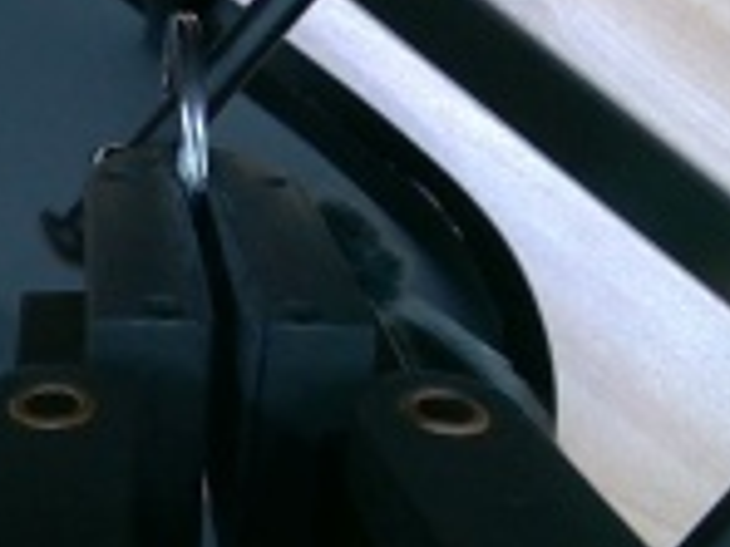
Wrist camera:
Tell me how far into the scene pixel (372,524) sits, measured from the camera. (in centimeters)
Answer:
roughly 7.3 centimeters
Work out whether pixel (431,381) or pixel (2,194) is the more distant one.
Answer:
pixel (2,194)
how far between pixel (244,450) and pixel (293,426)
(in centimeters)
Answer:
roughly 0.4 centimeters
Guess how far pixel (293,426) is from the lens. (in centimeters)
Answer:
roughly 8.1 centimeters
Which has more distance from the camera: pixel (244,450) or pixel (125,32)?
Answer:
pixel (125,32)
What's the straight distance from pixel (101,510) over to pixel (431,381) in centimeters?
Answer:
roughly 2.8 centimeters
